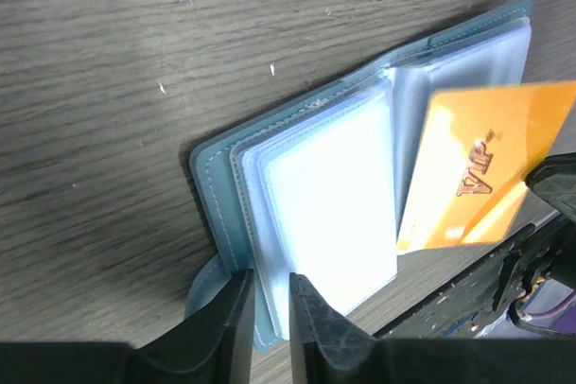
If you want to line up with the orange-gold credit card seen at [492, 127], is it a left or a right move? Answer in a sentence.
Measured against the claw, the orange-gold credit card seen at [492, 127] lies right.
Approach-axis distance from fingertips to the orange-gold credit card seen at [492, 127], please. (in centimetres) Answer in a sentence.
The approach-axis offset between the TCP and the orange-gold credit card seen at [492, 127] is 4.7 cm.
